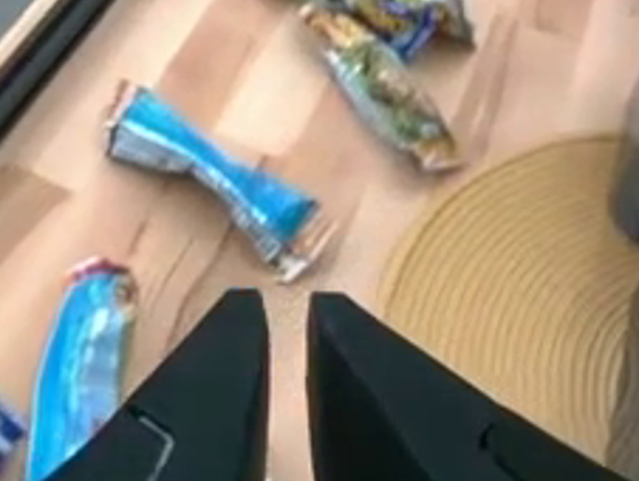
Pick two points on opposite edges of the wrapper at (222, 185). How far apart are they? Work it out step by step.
Actual size ≈ 13.1 cm
Endpoints: (113, 106), (317, 254)
Size in pixels = √((317 − 113)² + (254 − 106)²) = 252 px
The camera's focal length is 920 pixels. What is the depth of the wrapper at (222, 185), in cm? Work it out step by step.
Distance = focal length × actual size ÷ size in pixels = 920 × 13.1 ÷ 252 = 47.8 cm
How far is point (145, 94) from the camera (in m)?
0.48
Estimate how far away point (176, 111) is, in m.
0.51
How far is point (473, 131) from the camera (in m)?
0.52
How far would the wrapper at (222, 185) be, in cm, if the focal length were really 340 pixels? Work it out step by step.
Distance = focal length × actual size ÷ size in pixels = 340 × 13.1 ÷ 252 = 17.7 cm
